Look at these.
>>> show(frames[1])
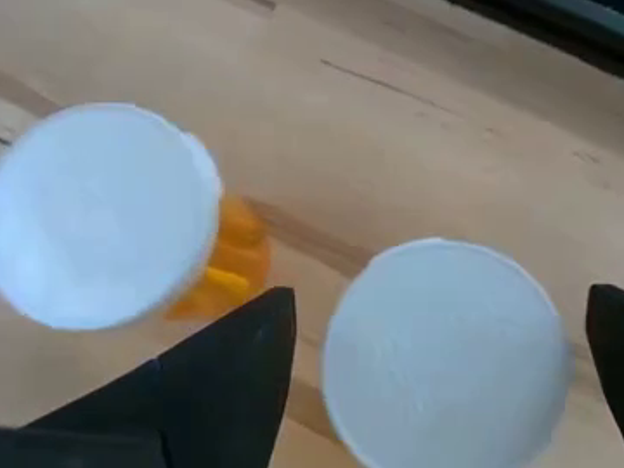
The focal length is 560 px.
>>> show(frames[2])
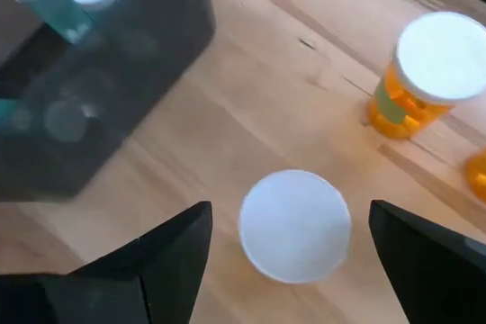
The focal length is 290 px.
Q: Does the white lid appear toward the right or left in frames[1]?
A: left
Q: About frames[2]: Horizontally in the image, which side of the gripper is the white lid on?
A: right
